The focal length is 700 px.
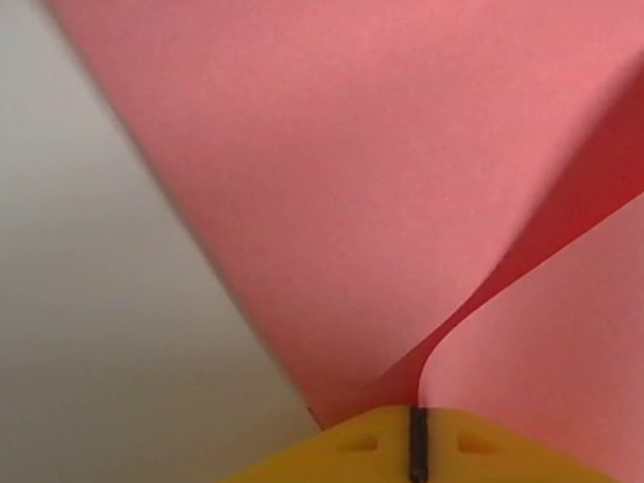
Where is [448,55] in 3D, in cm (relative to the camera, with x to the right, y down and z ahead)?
(1.8, -2.6, 9.4)

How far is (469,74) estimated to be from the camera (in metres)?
0.095

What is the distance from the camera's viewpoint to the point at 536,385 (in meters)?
0.099

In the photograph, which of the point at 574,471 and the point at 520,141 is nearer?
the point at 574,471

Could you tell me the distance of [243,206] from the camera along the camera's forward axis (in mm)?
91

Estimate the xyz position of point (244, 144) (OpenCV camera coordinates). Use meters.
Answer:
(-0.010, -0.012, 0.090)

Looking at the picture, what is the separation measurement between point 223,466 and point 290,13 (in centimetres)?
5.9

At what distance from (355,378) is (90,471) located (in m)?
0.034

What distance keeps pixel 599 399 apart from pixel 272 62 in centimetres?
6.7

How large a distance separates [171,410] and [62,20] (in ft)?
0.163

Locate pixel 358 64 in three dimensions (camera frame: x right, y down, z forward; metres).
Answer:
(0.005, -0.024, 0.092)

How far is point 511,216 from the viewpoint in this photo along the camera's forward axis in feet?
0.321

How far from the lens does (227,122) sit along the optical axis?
0.090 m

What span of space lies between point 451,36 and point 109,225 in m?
0.052

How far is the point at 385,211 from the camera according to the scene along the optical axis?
3.71 inches

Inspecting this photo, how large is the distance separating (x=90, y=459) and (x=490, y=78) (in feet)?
0.236

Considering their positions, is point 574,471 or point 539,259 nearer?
point 574,471

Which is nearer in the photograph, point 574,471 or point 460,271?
point 574,471

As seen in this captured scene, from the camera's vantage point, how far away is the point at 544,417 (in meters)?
0.099

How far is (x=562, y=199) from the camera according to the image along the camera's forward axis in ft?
0.325

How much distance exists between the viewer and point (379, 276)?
0.311 ft
